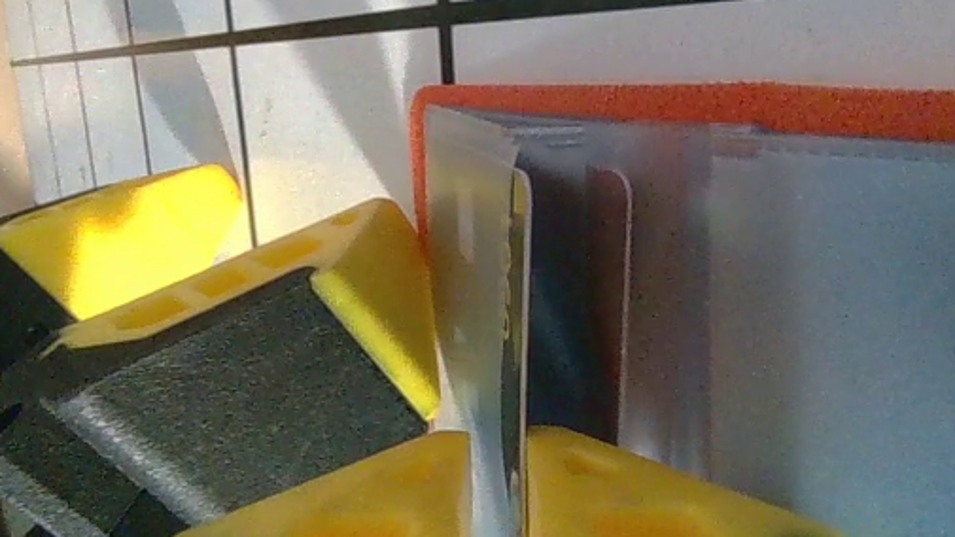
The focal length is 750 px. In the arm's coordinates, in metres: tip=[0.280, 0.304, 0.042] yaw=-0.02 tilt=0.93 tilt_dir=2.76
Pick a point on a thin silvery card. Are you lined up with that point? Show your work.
Thin silvery card: at (483, 278)
Where the gripper would land if it went straight down: (612, 415)
Error right in the picture ≈ -0.021 m
Error up in the picture ≈ 0.017 m
Picture right, in the arm's axes = (cos(yaw), sin(yaw)) = (cos(-0.02), sin(-0.02)) = (1.000, -0.020)
Picture up, in the arm's axes = (-sin(yaw), cos(yaw)) = (0.020, 1.000)
Move = error right × picture right + error up × picture up = -0.021 × (1.000, -0.020) + 0.017 × (0.020, 1.000) = (-0.021, 0.017) m
New position = tip + move = (0.280, 0.304) + (-0.021, 0.017) = (0.259, 0.321) m
Distance to move = √((-0.021)² + 0.017²) = 0.027 m
Lined up (within 0.02 m)? 0.027 ≥ 0.02, so no
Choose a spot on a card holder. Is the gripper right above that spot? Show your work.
Card holder: at (744, 114)
Where the gripper would land if it went straight down: (612, 415)
Error right in the picture ≈ 0.016 m
Error up in the picture ≈ 0.042 m
Picture right, in the arm's axes = (cos(yaw), sin(yaw)) = (cos(-0.02), sin(-0.02)) = (1.000, -0.020)
Picture up, in the arm's axes = (-sin(yaw), cos(yaw)) = (0.020, 1.000)
Move = error right × picture right + error up × picture up = 0.016 × (1.000, -0.020) + 0.042 × (0.020, 1.000) = (0.017, 0.042) m
New position = tip + move = (0.280, 0.304) + (0.017, 0.042) = (0.297, 0.346) m
Distance to move = √(0.017² + 0.042²) = 0.045 m
Lined up (within 0.02 m)? 0.045 ≥ 0.02, so no
